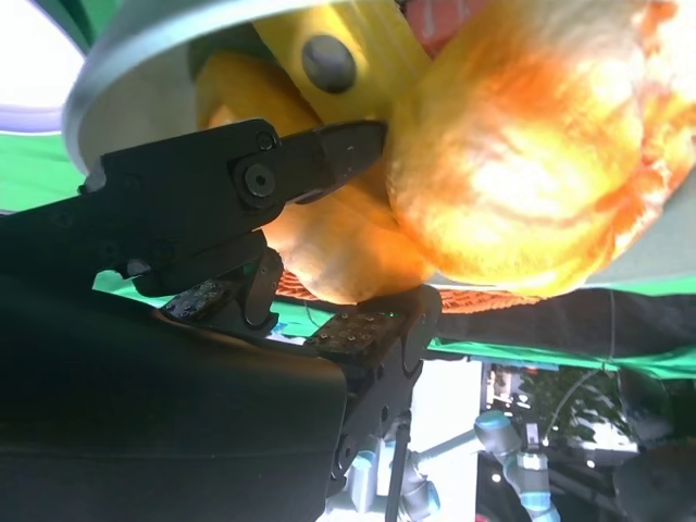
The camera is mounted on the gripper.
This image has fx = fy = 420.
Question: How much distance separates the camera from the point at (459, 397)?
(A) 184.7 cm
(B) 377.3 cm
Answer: (A) 184.7 cm

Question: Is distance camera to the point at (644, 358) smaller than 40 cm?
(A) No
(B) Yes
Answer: (A) No

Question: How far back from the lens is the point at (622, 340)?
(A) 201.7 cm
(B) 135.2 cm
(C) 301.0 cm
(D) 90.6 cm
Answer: (D) 90.6 cm

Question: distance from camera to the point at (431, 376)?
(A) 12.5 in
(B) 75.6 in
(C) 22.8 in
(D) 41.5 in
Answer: (B) 75.6 in

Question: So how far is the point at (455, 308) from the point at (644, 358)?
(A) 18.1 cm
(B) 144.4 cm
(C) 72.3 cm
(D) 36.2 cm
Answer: (C) 72.3 cm

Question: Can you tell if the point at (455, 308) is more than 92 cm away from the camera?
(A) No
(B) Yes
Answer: (A) No

